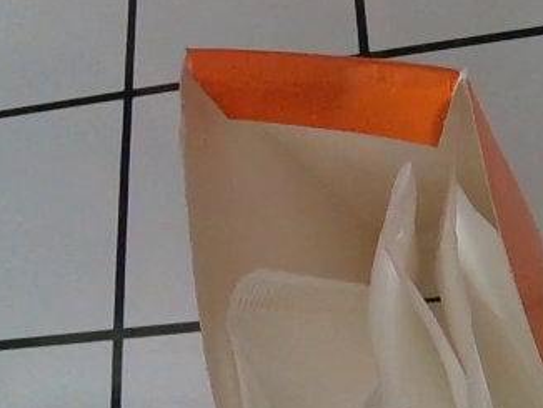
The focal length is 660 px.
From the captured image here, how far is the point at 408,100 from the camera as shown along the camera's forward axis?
0.345ft

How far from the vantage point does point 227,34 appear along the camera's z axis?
0.28 metres

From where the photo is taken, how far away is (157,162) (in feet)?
0.87

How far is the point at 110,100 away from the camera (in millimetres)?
282

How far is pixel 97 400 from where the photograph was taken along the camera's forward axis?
0.24 meters

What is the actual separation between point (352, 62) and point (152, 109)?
0.587ft

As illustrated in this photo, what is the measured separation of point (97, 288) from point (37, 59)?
0.11 m

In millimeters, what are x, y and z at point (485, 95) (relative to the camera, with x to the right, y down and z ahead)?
(80, -40, 240)

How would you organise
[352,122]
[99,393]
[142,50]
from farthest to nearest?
[142,50], [99,393], [352,122]

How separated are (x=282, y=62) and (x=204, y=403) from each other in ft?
0.49

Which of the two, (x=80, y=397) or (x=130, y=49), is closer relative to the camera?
(x=80, y=397)

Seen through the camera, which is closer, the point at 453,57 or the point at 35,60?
the point at 453,57

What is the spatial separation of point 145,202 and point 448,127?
0.570 ft

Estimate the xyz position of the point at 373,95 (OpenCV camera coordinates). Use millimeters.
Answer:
(17, -18, 108)

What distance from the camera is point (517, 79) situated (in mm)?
239

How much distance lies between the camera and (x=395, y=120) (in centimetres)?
11.0

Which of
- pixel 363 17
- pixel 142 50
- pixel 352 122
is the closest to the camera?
pixel 352 122

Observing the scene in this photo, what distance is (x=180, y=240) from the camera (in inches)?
9.94

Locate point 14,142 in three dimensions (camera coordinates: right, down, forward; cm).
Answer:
(-10.8, -2.6, 28.8)

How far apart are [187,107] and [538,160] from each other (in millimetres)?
152

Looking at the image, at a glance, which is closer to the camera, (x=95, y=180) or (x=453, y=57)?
(x=453, y=57)

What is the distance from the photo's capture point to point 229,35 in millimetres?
278

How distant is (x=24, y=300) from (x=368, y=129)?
7.53 inches
